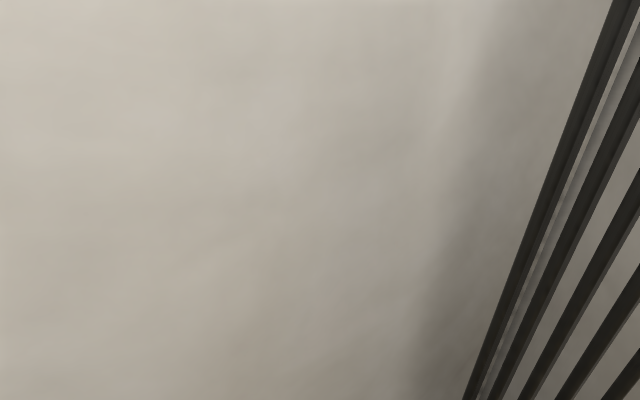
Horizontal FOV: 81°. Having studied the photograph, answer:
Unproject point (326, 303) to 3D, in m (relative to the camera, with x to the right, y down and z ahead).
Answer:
(0.014, 0.219, 0.798)

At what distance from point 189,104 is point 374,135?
31.6cm

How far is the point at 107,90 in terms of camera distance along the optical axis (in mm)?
394

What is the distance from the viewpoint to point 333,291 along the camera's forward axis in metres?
0.791

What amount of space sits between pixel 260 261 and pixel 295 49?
13.34 inches

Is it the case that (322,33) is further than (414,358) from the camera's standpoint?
No

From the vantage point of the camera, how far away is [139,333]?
0.564m

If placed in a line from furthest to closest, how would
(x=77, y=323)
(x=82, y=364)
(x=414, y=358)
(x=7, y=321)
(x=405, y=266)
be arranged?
(x=414, y=358) > (x=405, y=266) > (x=82, y=364) > (x=77, y=323) > (x=7, y=321)

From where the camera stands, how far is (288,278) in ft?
2.272

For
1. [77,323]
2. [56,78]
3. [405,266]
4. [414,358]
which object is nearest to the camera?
[56,78]

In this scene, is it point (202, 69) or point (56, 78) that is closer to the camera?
point (56, 78)

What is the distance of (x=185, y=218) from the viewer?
516mm

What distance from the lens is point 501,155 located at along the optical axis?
3.005ft

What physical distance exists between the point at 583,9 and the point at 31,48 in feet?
3.278

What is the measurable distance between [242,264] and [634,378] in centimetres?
60.8

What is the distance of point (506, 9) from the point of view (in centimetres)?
67.9

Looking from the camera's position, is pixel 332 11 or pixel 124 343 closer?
pixel 332 11

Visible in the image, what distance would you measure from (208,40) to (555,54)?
30.88 inches

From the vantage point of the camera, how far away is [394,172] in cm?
71.9

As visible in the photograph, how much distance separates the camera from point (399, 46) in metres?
0.583

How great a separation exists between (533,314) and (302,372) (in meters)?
0.508

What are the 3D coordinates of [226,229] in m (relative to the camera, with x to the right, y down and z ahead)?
(-0.140, 0.044, 0.563)

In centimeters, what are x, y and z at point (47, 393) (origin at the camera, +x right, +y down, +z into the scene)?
(-38.0, 27.0, 52.4)
